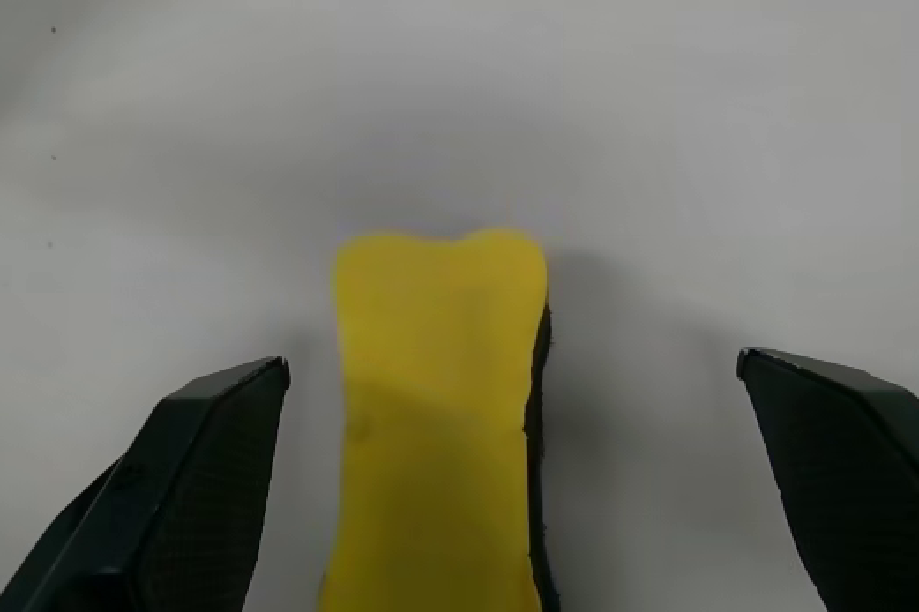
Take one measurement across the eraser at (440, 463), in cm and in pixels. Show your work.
True size ≈ 2.7 cm
Edges: (341, 462), (528, 465)
Size in pixels = √((528 - 341)² + (465 - 462)²) = 187 px
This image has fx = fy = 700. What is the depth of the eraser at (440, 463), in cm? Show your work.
Distance = focal length × true size / size in pixels = 700 × 2.7 / 187 = 10.1 cm
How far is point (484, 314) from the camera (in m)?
0.107
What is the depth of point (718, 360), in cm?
12.0
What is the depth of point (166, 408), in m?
0.076
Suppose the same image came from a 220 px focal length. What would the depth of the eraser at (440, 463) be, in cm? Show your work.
Distance = focal length × true size / size in pixels = 220 × 2.7 / 187 = 3.2 cm
